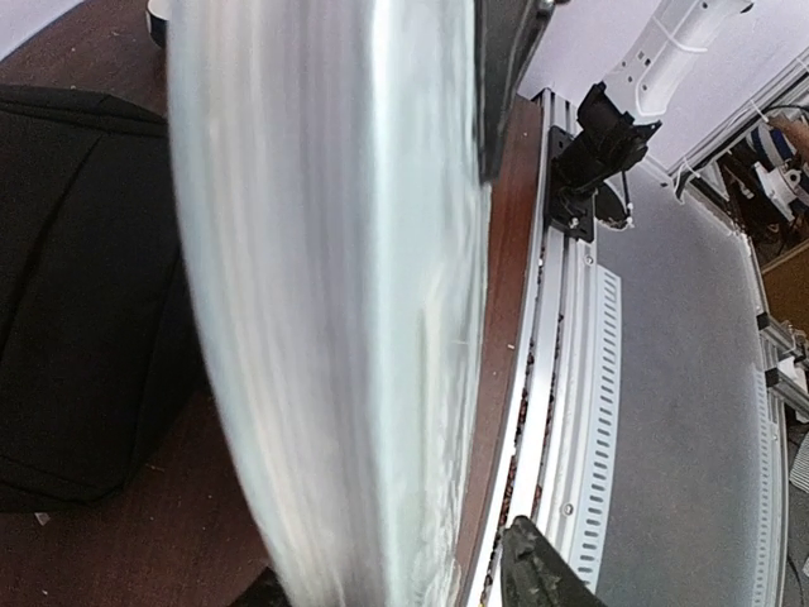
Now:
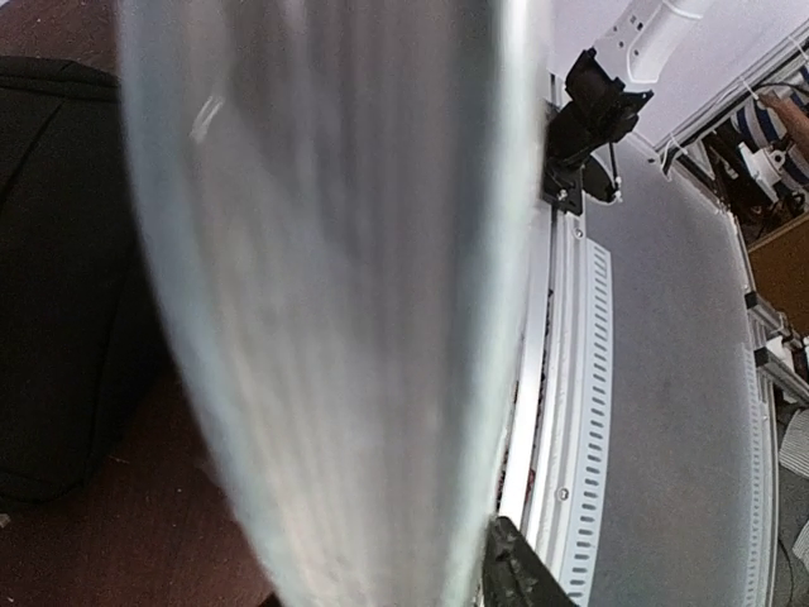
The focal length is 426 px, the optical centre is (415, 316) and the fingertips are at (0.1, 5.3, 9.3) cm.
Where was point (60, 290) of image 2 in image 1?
[102, 314]
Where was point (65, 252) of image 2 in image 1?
[106, 279]
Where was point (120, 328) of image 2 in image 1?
[160, 349]
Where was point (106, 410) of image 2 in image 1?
[147, 423]
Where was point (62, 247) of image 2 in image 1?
[103, 275]
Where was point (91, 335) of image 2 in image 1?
[133, 356]
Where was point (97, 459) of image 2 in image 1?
[137, 466]
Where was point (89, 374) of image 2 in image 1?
[131, 391]
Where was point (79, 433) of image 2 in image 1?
[121, 442]
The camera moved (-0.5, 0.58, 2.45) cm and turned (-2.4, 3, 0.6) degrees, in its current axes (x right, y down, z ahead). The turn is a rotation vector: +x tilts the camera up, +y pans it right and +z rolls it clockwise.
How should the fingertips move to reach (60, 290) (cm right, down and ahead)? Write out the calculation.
In image 1: (102, 314)
Lens distortion: too large to triangulate
Depth by eye ≈ 18.0 cm
Right of the camera ≈ -19.9 cm
Down from the camera ≈ -1.5 cm
From the fingertips = (right, down, depth) - fingertips = (-19.9, -1.5, 18.0) - (0.1, 5.3, 9.3) = (-20.0, -6.8, 8.7) cm
Would closing now pinch that exact spot? no
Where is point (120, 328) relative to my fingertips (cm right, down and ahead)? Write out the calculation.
In image 1: (160, 349)
Lens distortion: too large to triangulate
Depth by eye ≈ 19.6 cm
Right of the camera ≈ -16.3 cm
Down from the camera ≈ 0.6 cm
From the fingertips = (right, down, depth) - fingertips = (-16.3, 0.6, 19.6) - (0.1, 5.3, 9.3) = (-16.4, -4.7, 10.3) cm
Would closing now pinch that exact spot? no
